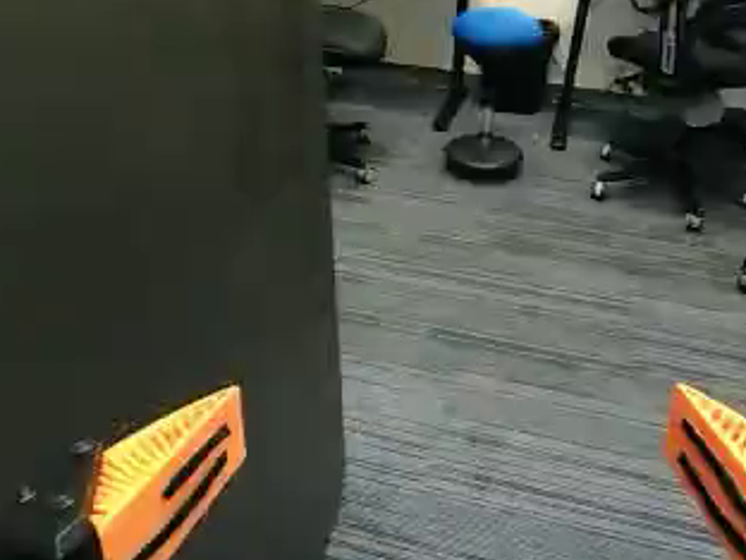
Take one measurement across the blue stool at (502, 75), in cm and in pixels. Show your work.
True size ~ 59.7 cm
Opposite edges: (497, 177), (507, 8)
Apparent size = sqrt((507 - 497)**2 + (177 - 8)**2) = 169 px
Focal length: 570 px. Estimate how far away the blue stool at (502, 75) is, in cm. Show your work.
Distance = focal length * true size / apparent size = 570 * 59.7 / 169 = 201.4 cm
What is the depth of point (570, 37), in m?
2.813
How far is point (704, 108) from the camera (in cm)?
204.5
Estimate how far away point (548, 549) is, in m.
1.073
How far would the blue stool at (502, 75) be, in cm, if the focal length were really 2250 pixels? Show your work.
Distance = focal length * true size / apparent size = 2250 * 59.7 / 169 = 794.8 cm
